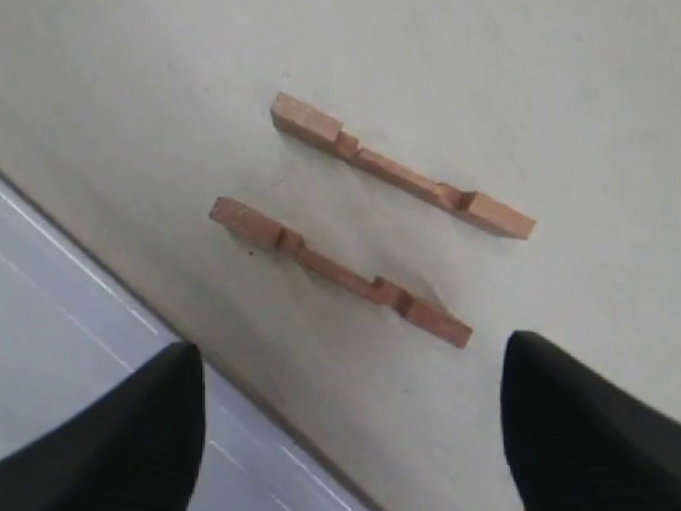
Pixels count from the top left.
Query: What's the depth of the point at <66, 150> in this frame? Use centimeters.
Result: The depth is 17.5 cm.
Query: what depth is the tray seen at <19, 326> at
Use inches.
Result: It's about 6.9 in away.
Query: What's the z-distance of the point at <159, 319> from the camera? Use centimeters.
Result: About 18.0 cm.
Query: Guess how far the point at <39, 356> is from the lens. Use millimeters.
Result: The camera is 177 mm from the point at <39, 356>.
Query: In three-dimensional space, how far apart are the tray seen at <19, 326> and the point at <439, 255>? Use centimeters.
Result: Just about 12.4 cm.
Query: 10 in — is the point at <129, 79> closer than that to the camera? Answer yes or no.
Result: yes
